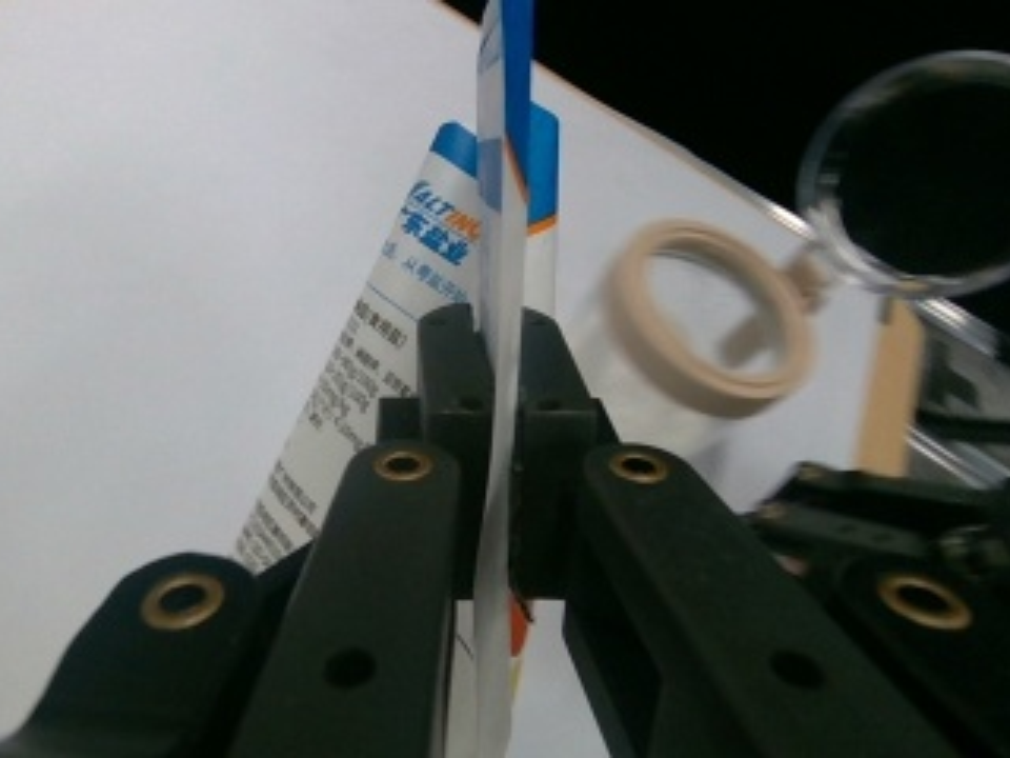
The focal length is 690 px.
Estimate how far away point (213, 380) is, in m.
0.277
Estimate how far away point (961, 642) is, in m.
0.056
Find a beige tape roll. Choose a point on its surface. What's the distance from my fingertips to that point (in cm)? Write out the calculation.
Where the fingertips would meet: pixel (465, 349), depth: about 10.8 cm
Beige tape roll: pixel (727, 393), depth: about 23.0 cm
Forward = object depth - fingertip depth = 23.0 - 10.8 = 12.2 cm
Right of the fingertips: about 9.3 cm
Down from the fingertips: about 0.9 cm
Distance = sqrt(forward^2 + right^2 + down^2) = sqrt(12.2^2 + 9.3^2 + 0.9^2) = 15.4 cm
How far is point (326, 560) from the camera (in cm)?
6.4
